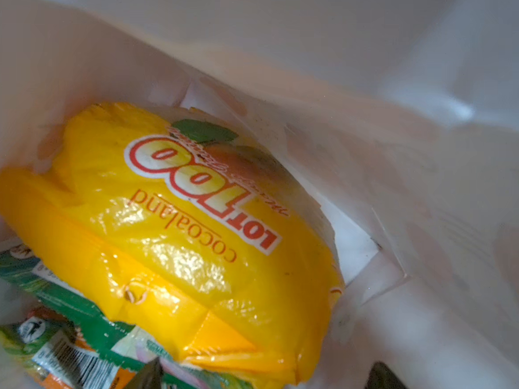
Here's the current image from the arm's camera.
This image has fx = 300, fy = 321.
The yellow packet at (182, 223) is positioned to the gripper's left.
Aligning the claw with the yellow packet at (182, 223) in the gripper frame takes 2.5cm left and 4.1cm up.
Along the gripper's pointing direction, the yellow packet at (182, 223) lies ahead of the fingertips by 1.9cm.
